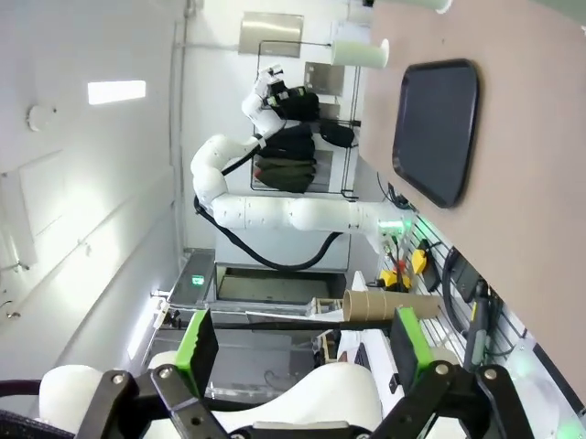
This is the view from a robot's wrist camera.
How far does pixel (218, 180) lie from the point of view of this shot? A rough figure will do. 107 cm
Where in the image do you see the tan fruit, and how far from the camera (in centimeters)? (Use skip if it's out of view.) skip
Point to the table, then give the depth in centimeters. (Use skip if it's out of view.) (530, 182), 33 cm
